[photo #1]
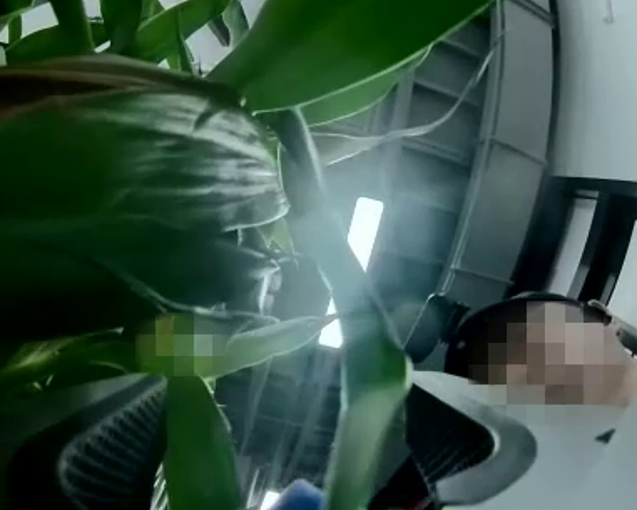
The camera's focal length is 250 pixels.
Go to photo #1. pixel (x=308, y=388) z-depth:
270 cm
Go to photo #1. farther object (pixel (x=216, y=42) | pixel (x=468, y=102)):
pixel (x=468, y=102)
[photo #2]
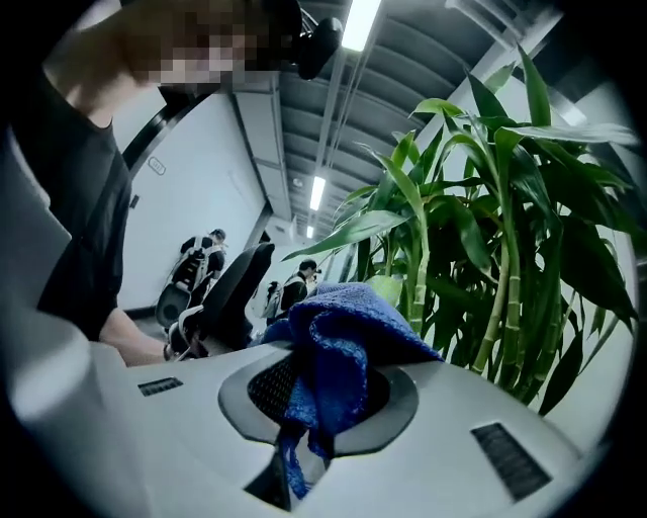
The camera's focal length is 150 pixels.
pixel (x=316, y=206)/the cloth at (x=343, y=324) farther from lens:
pixel (x=316, y=206)
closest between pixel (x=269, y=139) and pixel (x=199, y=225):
pixel (x=269, y=139)
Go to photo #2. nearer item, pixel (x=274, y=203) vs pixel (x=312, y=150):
pixel (x=312, y=150)
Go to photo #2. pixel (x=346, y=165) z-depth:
256 cm
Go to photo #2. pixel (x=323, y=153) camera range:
243 cm
